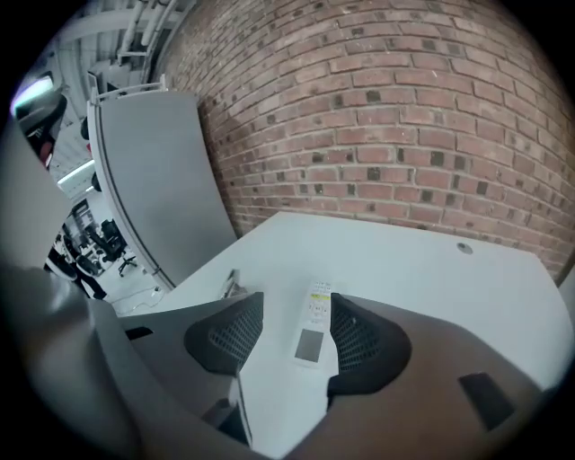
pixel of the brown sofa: not visible
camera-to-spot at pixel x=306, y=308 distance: 9.0 inches
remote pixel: x=314, y=330
